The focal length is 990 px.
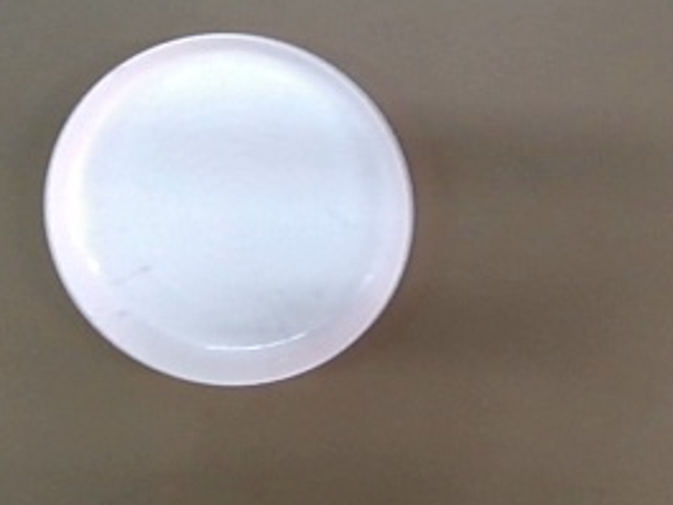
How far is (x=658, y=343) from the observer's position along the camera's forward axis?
547 millimetres

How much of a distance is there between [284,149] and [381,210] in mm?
60

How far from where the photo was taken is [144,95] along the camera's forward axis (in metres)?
0.513

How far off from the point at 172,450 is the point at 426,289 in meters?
0.170

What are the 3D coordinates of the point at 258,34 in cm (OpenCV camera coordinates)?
(-3.9, -11.1, 50.8)

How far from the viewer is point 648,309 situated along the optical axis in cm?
54.2

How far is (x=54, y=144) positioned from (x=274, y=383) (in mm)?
173

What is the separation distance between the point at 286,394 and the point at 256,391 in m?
0.017

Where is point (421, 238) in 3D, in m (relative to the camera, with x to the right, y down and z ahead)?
(0.047, -0.008, 0.534)

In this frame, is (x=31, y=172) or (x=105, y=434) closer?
(x=31, y=172)

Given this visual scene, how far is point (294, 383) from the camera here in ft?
1.825

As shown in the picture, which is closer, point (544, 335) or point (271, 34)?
point (271, 34)

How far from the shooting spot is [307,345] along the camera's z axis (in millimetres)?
539

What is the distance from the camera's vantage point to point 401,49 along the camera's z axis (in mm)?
509

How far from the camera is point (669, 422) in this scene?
0.559 metres

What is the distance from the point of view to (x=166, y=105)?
20.29 inches

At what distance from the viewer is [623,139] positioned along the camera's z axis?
1.700 ft

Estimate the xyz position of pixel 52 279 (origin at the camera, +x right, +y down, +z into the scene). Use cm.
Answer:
(-15.1, 1.4, 54.3)

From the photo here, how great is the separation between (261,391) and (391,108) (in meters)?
0.173

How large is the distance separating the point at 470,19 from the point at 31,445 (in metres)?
0.336
